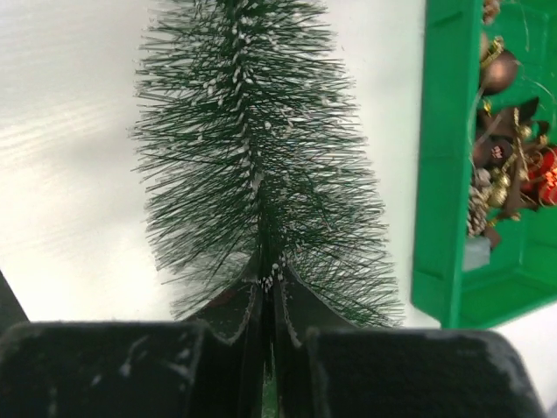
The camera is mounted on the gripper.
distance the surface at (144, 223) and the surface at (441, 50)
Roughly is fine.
It comes to 30 cm.
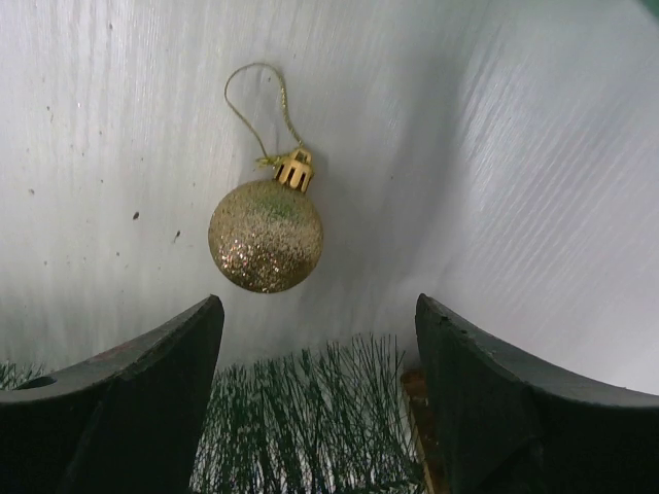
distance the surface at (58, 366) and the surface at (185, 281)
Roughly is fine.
It comes to 10 cm.
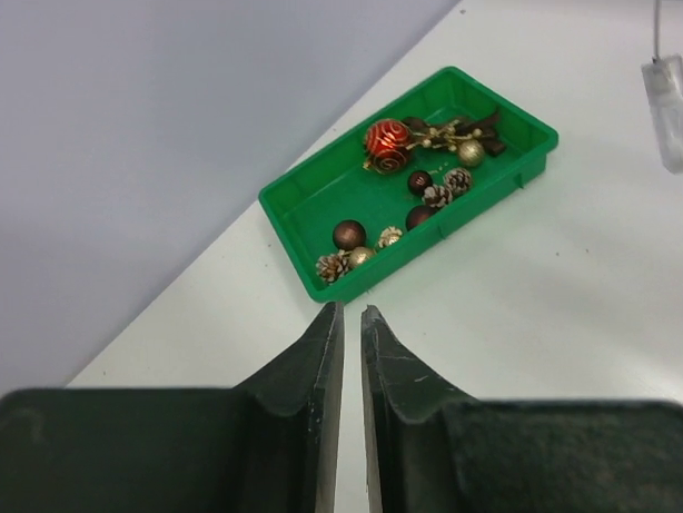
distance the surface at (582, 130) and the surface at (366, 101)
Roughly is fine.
It comes to 38 cm.
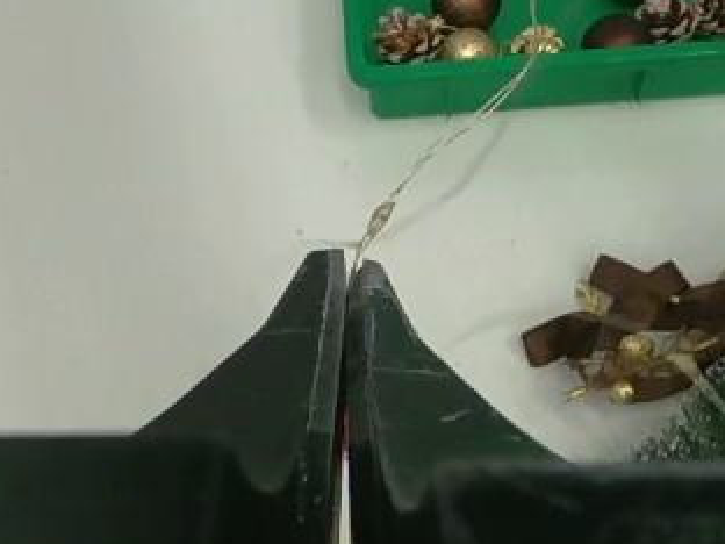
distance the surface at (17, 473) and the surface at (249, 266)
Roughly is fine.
It comes to 53 cm.
